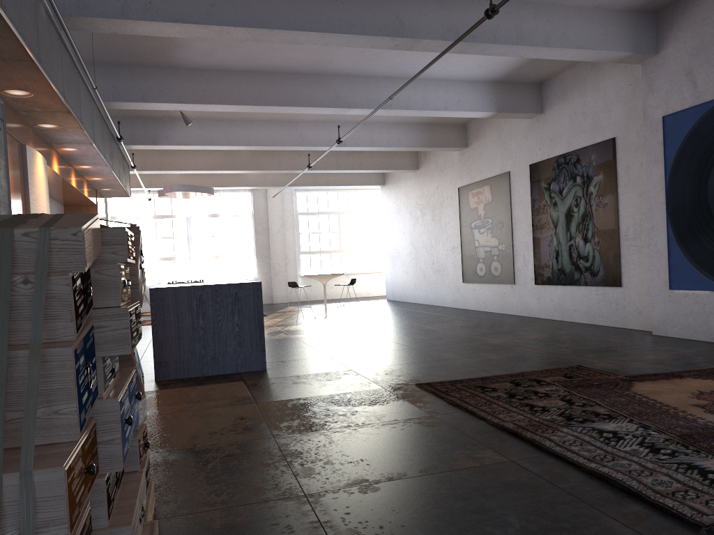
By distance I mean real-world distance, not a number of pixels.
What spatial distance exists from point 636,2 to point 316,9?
377 cm

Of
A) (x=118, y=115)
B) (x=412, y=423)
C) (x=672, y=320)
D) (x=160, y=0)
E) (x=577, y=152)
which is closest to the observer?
(x=412, y=423)

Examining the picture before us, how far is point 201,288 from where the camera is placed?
21.3 ft

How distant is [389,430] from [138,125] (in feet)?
30.3

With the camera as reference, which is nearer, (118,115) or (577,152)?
(577,152)

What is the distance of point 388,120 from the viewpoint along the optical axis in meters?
12.4

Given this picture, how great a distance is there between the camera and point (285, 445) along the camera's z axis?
12.4 feet

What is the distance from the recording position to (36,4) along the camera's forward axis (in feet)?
15.4

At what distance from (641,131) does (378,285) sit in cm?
1408

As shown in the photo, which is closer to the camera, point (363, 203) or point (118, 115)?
point (118, 115)

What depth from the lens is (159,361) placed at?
6363mm

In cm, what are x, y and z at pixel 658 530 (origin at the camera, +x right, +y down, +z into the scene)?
(105, 95, 236)

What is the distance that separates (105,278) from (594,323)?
333 inches

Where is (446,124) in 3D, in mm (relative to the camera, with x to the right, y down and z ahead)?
(1329, -3299, 12991)

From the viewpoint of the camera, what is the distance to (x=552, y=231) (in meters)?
10.3

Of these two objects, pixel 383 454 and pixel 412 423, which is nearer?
pixel 383 454

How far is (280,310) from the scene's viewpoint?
16.6 m

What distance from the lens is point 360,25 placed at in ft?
21.0

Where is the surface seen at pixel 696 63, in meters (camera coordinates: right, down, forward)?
(3.54, -2.46, 7.00)

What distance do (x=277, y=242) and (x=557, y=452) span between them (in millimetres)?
17658

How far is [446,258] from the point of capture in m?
14.5

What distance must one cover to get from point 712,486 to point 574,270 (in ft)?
23.9

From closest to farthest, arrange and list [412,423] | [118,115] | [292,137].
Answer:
[412,423] < [118,115] < [292,137]
